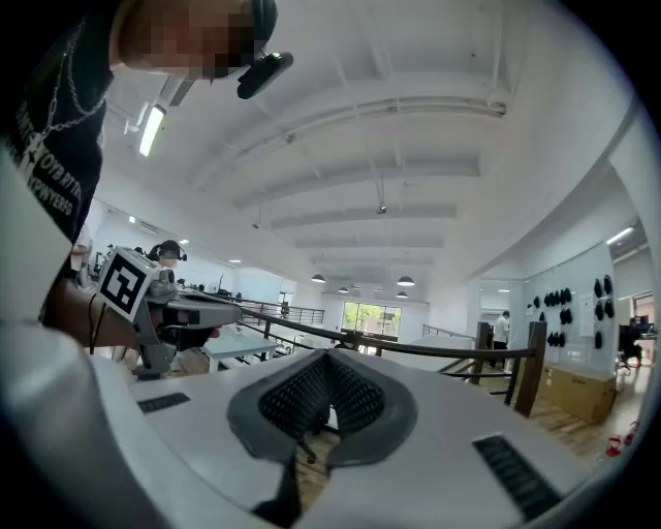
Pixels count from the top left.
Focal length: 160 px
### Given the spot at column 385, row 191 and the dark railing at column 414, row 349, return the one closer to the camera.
the dark railing at column 414, row 349

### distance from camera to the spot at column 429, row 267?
about 5.46 meters

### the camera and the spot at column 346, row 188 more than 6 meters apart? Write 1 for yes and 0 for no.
0

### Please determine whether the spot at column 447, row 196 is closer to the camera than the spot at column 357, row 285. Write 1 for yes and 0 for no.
1

